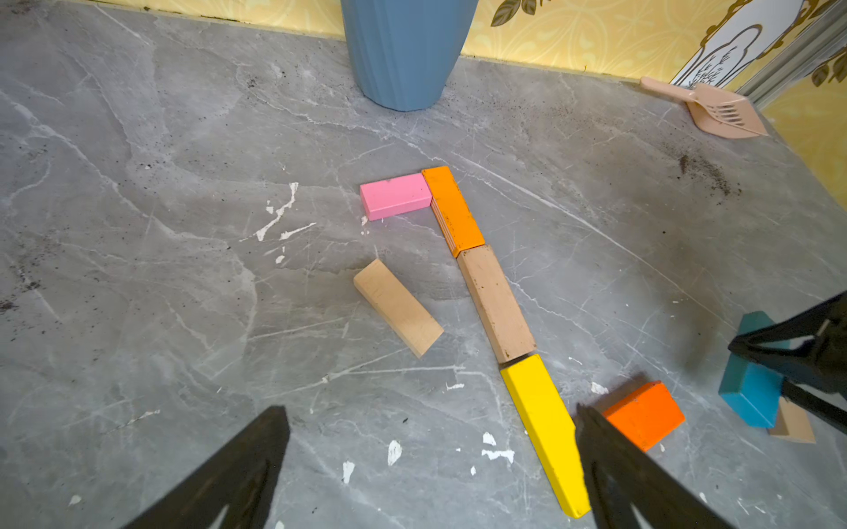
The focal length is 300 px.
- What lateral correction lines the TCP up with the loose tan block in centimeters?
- 2.1 centimeters left
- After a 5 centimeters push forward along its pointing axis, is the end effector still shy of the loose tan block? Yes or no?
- Yes
